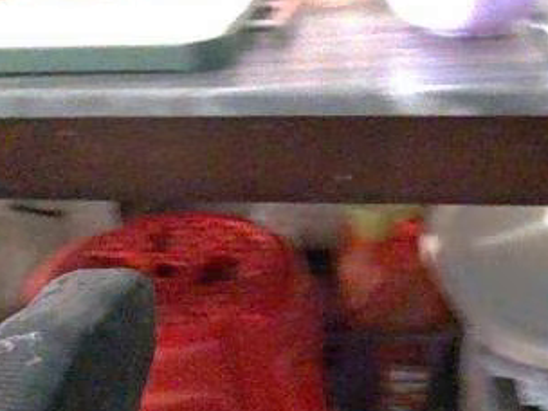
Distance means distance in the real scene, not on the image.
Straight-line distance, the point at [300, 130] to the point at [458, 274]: 586 millimeters.
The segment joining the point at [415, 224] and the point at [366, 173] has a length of 563 millimeters.
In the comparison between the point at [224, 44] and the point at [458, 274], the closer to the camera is the point at [224, 44].
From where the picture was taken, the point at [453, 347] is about 1036 millimeters away.
